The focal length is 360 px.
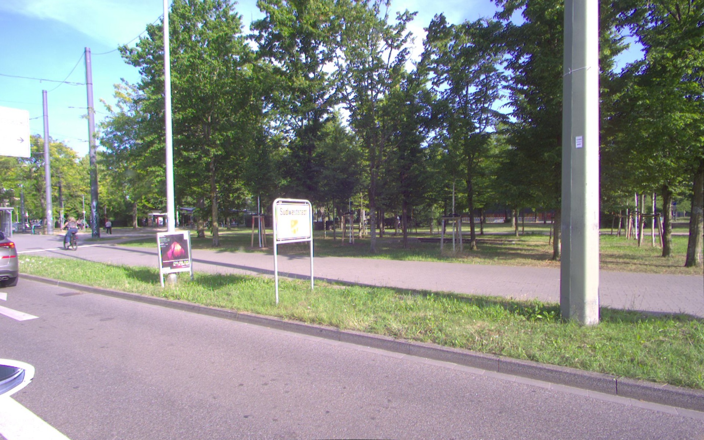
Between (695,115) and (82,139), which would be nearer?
(695,115)

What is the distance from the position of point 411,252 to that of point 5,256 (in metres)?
11.4

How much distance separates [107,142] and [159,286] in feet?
57.5

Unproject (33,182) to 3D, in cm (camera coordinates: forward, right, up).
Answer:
(3995, -3544, 476)

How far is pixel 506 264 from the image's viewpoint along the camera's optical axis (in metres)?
9.80

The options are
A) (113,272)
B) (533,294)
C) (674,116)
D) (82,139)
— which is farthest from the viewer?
(82,139)

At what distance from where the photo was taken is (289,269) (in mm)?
9784

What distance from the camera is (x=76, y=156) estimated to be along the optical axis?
43.0 meters

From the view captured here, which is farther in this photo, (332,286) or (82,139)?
(82,139)

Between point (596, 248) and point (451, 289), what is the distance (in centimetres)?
276

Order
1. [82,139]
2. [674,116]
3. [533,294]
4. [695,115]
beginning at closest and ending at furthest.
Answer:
[533,294] < [695,115] < [674,116] < [82,139]

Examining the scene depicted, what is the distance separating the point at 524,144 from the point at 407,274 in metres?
4.79

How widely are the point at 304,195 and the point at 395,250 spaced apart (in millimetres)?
4161

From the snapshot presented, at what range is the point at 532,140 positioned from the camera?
935 cm

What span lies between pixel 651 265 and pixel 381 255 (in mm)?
7403

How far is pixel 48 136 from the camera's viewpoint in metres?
35.8

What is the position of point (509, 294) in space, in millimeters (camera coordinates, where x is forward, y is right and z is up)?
(6321, 2763, -1149)

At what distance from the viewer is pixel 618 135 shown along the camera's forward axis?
9.38 meters

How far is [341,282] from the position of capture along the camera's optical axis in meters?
7.66

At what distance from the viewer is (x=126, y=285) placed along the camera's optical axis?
325 inches

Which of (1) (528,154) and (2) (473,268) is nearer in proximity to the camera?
(2) (473,268)

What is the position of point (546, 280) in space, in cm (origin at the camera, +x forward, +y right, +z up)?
(740, 399, -106)

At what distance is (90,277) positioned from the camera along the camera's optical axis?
959 cm
